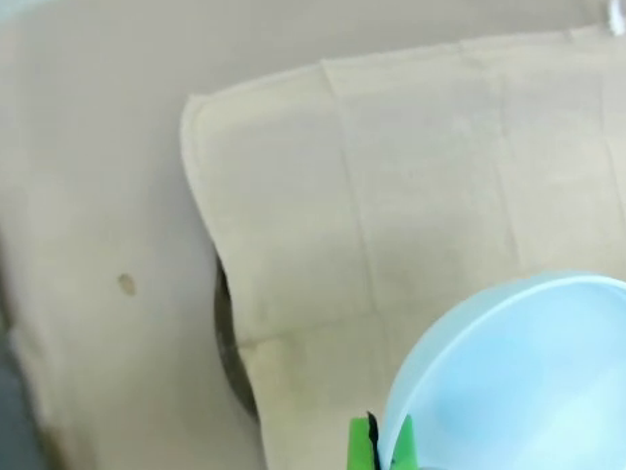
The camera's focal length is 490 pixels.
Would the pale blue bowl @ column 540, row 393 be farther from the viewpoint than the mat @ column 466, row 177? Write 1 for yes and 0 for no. 0
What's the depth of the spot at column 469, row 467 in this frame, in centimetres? 14.9 cm
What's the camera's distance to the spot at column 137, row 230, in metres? 0.312 m
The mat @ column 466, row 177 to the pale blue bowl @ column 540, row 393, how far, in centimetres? 18.7 cm
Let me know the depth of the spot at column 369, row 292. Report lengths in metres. 0.302 m
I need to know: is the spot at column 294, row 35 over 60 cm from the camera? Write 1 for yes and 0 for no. 0
